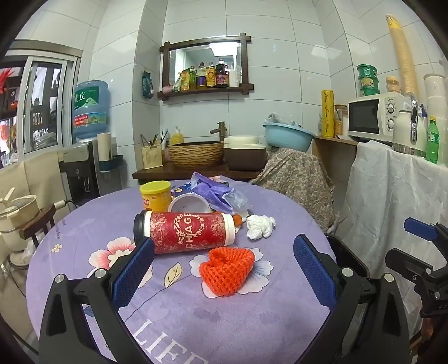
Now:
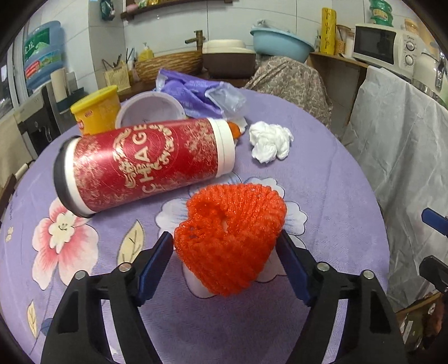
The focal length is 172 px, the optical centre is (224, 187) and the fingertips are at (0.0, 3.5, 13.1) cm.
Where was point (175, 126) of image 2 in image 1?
[205, 217]
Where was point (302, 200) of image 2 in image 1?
[273, 260]
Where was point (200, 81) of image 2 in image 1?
[220, 187]
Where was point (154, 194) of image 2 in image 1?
[190, 250]
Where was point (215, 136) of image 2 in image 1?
[225, 224]
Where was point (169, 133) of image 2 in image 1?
[202, 220]
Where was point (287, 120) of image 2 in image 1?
[278, 210]
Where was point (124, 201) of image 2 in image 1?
[174, 250]
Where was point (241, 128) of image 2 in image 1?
[243, 218]
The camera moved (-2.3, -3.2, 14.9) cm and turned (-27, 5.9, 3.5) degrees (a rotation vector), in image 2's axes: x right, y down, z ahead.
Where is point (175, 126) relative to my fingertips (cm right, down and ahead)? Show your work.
In image 1: (205, 217)
Lens distortion: too large to triangulate
Estimated depth: about 14.2 cm
Right of the camera: about -4.4 cm
Down from the camera: about -5.4 cm
Offset = (right, down, depth) - fingertips = (-4.4, -5.4, 14.2) - (0.0, 3.5, 13.1) = (-4.4, -8.9, 1.1) cm
Is that point where the fingertips would close? no
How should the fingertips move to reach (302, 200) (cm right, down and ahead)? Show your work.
In image 1: (273, 260)
Lens distortion: small
With the camera's turn undone = (273, 260) rotated by (27, -5.9, -3.5) degrees = (253, 172)
Parallax in x = 253 - 302 = -49 px
Pixels from centre = 253 - 224 = 29 px
Depth = (focal length * move right - pixels from centre * move ahead) / parallax = (172 * (-2.3) - 29 * 14.9) / (-49) = (-395.6 - 432.1) / (-49) = -827.7 / (-49) = 16.9 cm
Right of the camera: about 8.2 cm
Down from the camera: about 1.4 cm
Offset = (right, down, depth) - fingertips = (8.2, 1.4, 16.9) - (0.0, 3.5, 13.1) = (8.2, -2.1, 3.8) cm
Is that point where the fingertips would close? no
